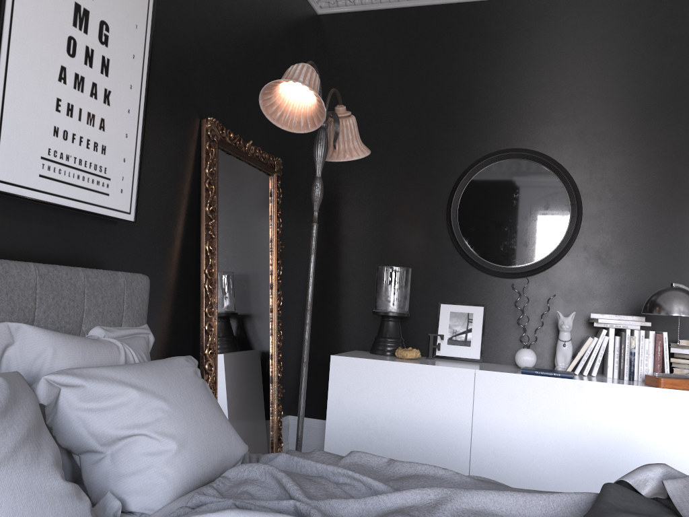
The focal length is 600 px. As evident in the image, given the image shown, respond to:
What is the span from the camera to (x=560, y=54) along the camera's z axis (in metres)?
4.21

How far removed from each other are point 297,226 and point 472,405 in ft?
6.30

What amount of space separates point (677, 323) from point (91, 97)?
365cm

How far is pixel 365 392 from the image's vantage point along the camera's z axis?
3797 millimetres

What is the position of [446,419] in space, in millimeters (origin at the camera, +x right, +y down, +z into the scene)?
(620, 908, 3630)

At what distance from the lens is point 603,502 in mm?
1642

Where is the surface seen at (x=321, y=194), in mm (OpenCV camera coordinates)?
(-121, -398, 3115)

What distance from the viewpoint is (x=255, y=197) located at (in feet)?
12.5

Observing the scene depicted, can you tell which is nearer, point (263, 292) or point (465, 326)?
point (263, 292)

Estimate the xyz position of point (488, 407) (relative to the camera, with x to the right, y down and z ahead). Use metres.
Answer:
(0.86, 0.82, 3.56)

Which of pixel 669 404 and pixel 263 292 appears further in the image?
pixel 263 292

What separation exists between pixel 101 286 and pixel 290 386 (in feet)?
8.25

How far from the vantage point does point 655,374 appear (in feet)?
11.1

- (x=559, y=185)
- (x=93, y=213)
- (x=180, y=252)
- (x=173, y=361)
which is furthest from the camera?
(x=559, y=185)

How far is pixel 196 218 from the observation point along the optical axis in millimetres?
3261

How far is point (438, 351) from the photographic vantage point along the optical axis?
13.9ft

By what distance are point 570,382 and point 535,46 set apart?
240 centimetres

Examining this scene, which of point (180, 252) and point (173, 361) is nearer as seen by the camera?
point (173, 361)

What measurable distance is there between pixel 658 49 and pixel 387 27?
192cm

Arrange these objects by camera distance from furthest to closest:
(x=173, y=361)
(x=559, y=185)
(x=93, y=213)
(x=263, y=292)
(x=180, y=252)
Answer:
(x=559, y=185) > (x=263, y=292) > (x=180, y=252) > (x=93, y=213) > (x=173, y=361)

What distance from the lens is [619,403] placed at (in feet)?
11.0

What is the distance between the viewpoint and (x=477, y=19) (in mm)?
4409

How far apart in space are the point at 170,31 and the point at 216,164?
27.8 inches
